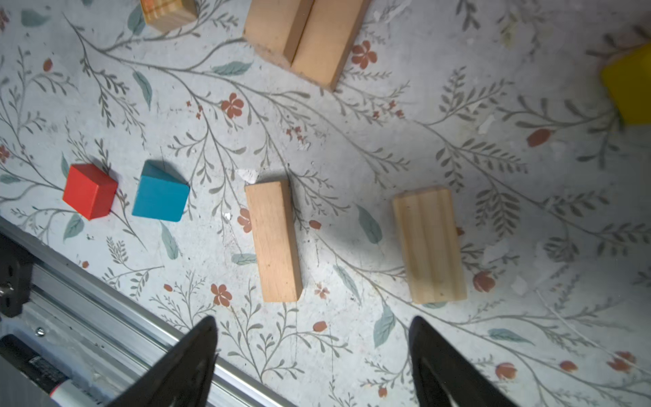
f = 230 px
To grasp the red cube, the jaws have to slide left.
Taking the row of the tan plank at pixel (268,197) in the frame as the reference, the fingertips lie below it.
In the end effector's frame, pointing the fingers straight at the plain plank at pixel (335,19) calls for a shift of 1.3 centimetres right and 11.2 centimetres up.
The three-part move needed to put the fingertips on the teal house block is 10.7 centimetres left, 1.6 centimetres up and 8.6 centimetres forward.
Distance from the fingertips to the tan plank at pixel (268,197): 7.6 centimetres.
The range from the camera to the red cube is 17.2 centimetres.
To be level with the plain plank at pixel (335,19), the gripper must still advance 8.3 centimetres.
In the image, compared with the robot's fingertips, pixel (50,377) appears lower.
